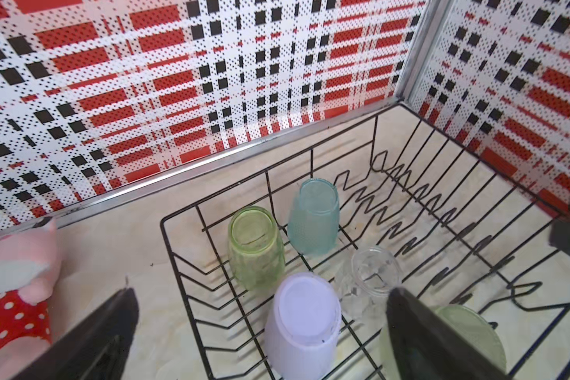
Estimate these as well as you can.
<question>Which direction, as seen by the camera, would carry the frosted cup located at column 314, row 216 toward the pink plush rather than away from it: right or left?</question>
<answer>left</answer>
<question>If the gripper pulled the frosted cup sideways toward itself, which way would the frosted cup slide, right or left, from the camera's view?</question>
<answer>left</answer>
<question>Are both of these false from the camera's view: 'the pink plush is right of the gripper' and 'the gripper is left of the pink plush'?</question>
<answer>yes</answer>
